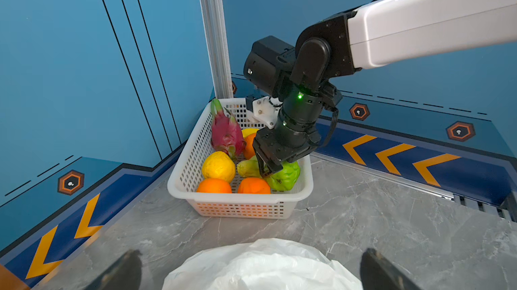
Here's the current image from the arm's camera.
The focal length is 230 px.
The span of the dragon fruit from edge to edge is 2.8 inches.
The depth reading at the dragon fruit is 21.5 inches.
